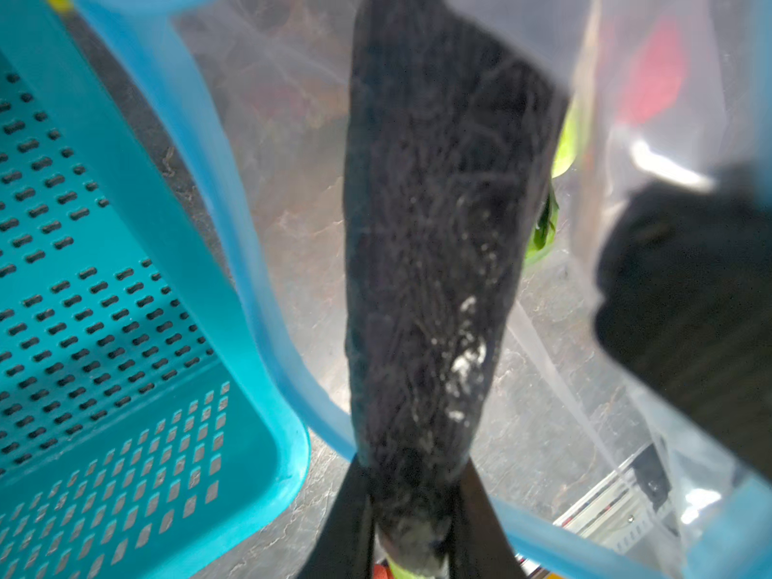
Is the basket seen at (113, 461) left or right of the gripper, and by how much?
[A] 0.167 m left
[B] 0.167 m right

[A]

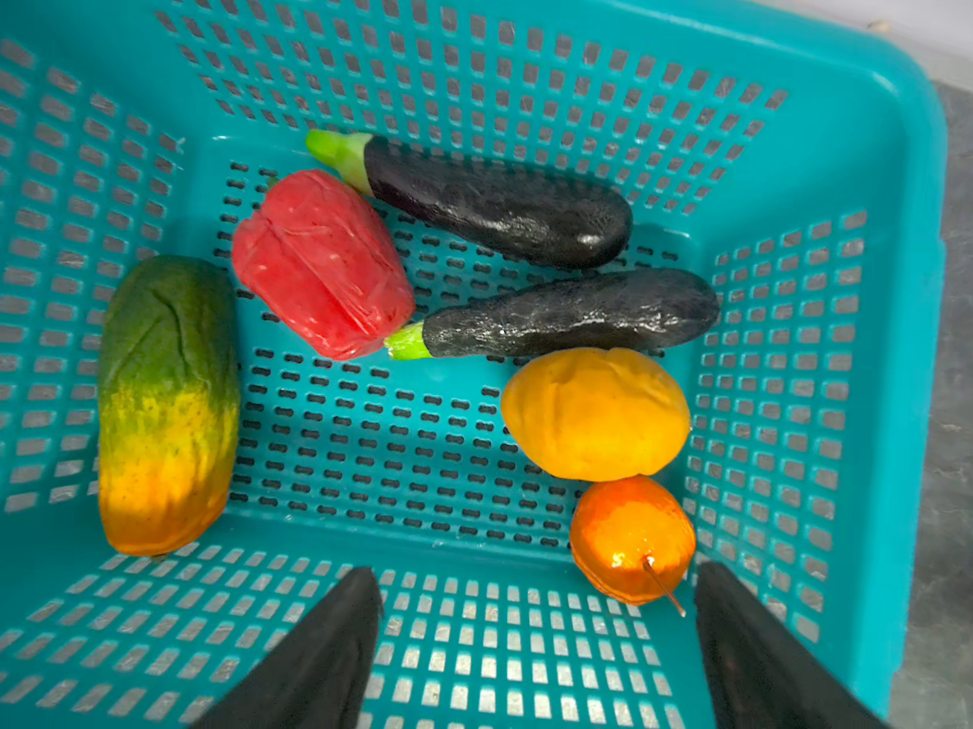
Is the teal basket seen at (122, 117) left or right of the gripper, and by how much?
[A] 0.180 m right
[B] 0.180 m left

[B]

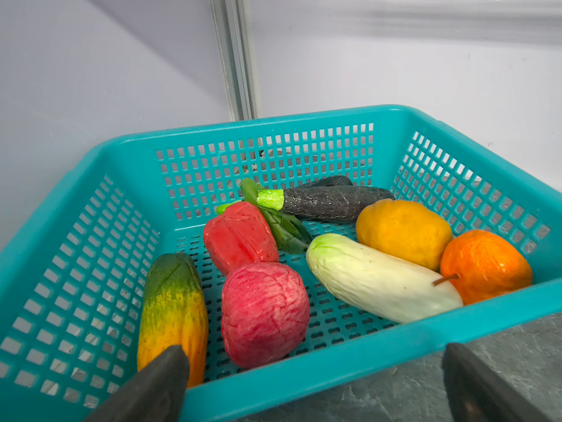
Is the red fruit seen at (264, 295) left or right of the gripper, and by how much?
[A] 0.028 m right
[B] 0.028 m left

[B]

